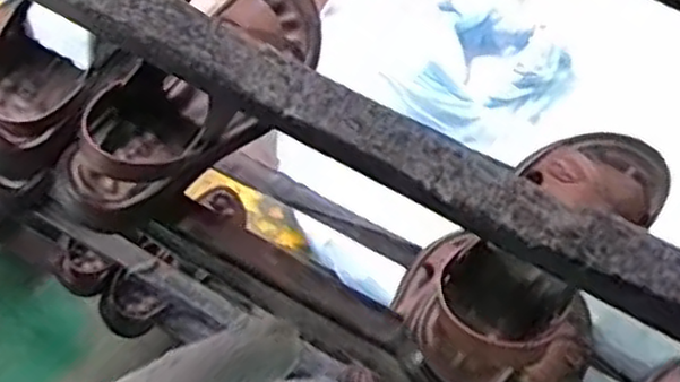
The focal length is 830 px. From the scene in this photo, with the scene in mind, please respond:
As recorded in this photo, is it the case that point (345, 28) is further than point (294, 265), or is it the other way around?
point (345, 28)

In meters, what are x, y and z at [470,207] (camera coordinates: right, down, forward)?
(0.062, 0.007, 0.405)

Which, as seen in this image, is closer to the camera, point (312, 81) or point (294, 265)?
point (312, 81)

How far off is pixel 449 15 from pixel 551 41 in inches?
7.06

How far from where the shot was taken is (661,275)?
0.40 m

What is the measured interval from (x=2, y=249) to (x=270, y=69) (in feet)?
3.43

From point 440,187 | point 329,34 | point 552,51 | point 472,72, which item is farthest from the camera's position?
point 329,34

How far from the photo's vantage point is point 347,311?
70.0 cm

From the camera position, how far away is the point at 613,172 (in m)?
0.70

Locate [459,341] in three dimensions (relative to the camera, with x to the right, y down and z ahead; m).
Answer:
(0.091, 0.115, 0.656)

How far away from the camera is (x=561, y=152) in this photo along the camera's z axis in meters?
0.71

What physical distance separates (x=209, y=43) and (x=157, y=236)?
315mm

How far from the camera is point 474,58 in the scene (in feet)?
4.45

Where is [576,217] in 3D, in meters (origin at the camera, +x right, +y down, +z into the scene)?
(0.112, 0.012, 0.407)

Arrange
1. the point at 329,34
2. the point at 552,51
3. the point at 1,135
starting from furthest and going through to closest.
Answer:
the point at 329,34
the point at 552,51
the point at 1,135

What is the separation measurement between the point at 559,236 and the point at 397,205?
914 mm

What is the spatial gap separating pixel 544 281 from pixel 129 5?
43.3 centimetres

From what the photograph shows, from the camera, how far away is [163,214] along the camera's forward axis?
2.256 feet

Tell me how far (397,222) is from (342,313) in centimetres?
61.3

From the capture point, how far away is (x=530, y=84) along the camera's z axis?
4.054ft

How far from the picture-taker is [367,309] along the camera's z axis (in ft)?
2.28

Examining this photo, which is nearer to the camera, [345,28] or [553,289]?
[553,289]

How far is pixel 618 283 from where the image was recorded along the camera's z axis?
1.311ft
